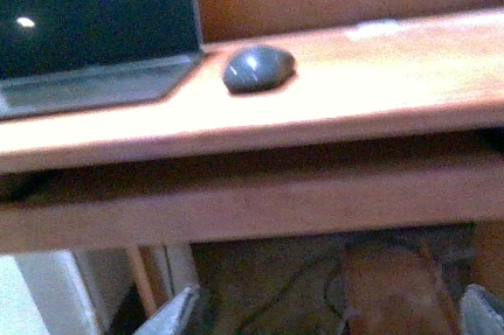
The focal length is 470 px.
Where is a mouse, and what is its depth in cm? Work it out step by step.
Location: (261, 67)
Edges: (224, 73), (294, 63)
Apparent size = √((294 − 224)² + (73 − 63)²) = 71 px
Actual size ≈ 7.3 cm
Distance = focal length × actual size ÷ apparent size = 470 × 7.3 ÷ 71 = 48.3 cm
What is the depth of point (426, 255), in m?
1.318
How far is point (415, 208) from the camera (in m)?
0.399
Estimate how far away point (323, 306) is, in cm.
133.7
